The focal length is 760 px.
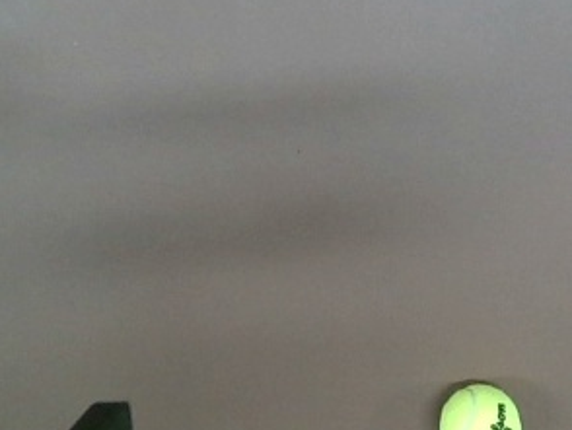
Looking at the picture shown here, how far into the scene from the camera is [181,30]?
609mm

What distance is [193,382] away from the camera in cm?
69.8

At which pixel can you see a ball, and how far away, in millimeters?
(479, 427), 608 millimeters

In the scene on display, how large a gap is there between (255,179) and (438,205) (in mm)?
152

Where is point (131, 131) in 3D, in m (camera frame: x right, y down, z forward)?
(-0.125, -0.070, 0.641)

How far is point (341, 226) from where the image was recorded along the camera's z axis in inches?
24.95

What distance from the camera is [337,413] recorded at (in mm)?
684

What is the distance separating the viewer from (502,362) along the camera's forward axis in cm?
64.4

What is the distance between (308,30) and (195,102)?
11.0 centimetres

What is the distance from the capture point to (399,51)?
1.912 ft

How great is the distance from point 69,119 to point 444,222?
320 millimetres

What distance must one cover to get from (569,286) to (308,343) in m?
0.228

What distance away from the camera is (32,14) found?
2.056ft

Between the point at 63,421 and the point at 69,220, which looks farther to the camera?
the point at 63,421

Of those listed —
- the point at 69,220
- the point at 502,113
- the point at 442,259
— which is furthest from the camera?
the point at 69,220

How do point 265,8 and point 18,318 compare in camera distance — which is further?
point 18,318

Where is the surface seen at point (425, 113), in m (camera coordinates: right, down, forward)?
(0.112, -0.081, 0.594)

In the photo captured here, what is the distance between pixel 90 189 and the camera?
662 mm
